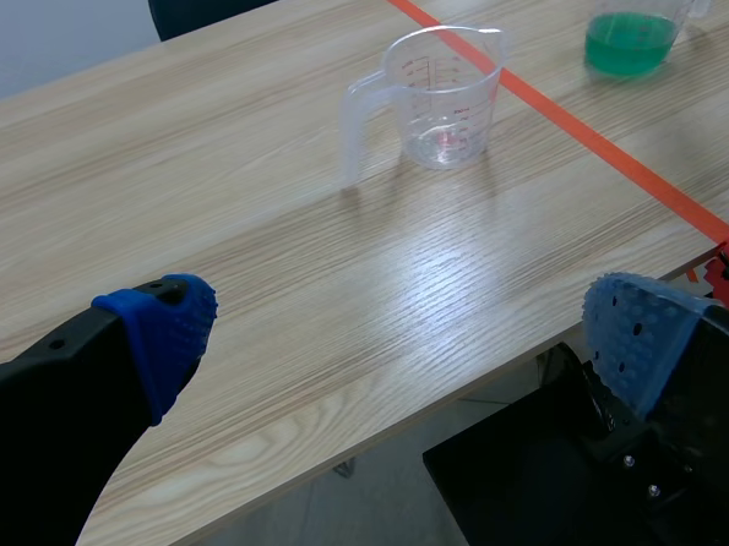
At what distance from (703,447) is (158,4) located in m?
0.735

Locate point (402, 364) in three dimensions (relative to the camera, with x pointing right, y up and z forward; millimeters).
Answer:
(24, -58, 308)

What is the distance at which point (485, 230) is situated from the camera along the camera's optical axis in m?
0.365

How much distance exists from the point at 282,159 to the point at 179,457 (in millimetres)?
270

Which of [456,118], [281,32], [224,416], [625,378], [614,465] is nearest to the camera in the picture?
[625,378]

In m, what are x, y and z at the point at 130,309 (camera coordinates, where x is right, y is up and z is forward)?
(-0.042, -0.007, 0.086)

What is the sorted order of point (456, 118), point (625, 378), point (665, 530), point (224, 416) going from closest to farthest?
1. point (625, 378)
2. point (224, 416)
3. point (456, 118)
4. point (665, 530)

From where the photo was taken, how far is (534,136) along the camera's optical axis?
0.422 meters

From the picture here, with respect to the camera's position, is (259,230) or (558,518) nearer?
(259,230)

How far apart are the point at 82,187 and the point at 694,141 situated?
546 millimetres

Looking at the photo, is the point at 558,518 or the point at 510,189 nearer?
the point at 510,189

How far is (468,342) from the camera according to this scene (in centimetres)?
31.1

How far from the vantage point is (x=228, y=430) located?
29.5 centimetres

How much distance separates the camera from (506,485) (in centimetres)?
48.9

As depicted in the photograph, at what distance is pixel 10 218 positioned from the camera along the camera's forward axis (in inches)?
17.52

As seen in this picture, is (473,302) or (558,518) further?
(558,518)

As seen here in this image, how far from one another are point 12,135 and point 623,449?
0.740 m

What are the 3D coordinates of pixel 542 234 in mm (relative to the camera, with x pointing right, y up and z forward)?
(131, 29, 356)

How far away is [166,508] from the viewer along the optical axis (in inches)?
10.69

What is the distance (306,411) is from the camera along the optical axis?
296 millimetres

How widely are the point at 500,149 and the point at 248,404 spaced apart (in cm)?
29.3

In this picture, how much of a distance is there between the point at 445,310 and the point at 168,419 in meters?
0.194

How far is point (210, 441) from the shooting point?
29.2 centimetres
